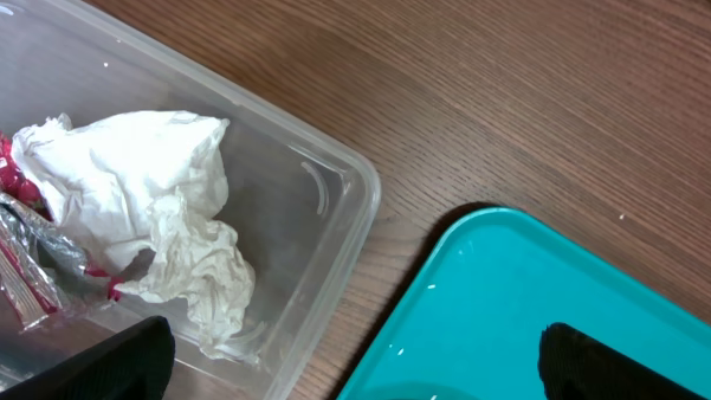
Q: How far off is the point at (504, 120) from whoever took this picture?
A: Around 28.4 centimetres
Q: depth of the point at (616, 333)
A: Around 29.8 centimetres
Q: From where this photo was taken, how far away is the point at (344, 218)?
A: Around 27.9 centimetres
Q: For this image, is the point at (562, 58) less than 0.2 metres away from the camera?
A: No
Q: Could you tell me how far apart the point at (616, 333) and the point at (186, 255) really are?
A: Around 32.7 centimetres
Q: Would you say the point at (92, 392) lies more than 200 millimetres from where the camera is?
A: No
